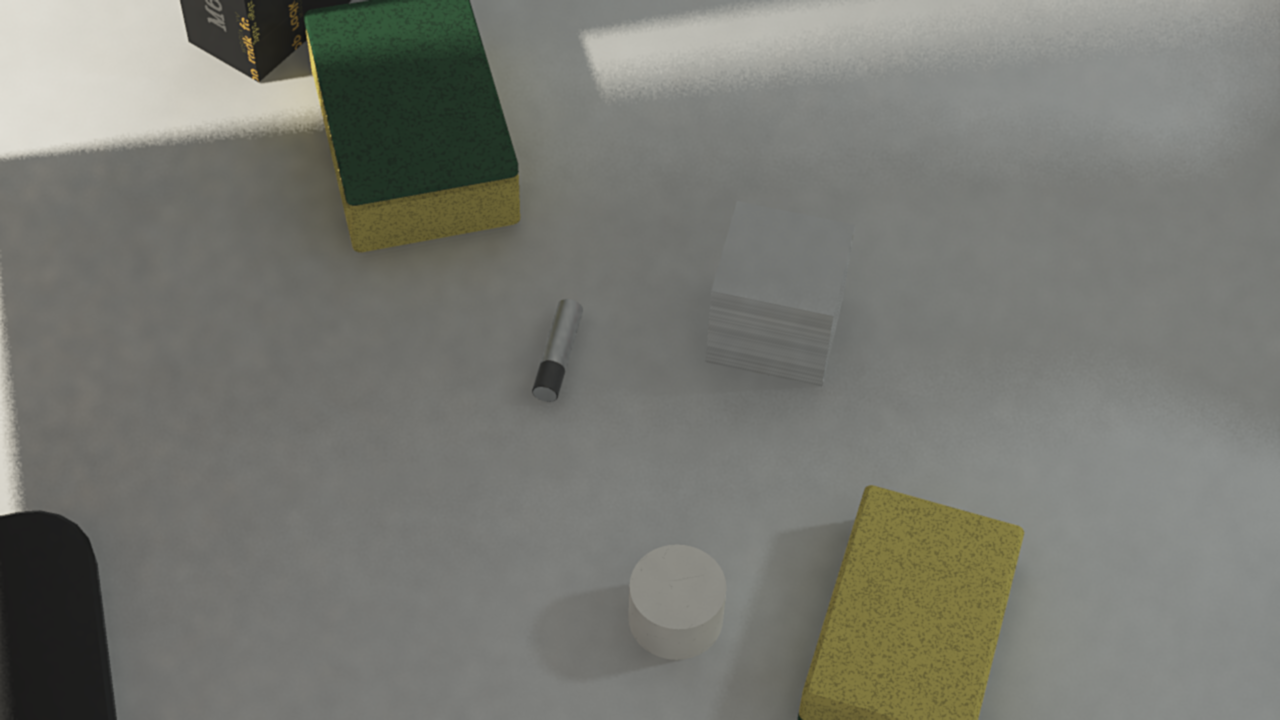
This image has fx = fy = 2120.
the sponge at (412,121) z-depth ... 34in
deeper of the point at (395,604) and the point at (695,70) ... the point at (695,70)
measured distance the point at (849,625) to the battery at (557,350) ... 7in
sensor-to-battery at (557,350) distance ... 33in
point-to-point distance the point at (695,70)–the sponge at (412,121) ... 6in
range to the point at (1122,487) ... 32in
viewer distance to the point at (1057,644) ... 30in
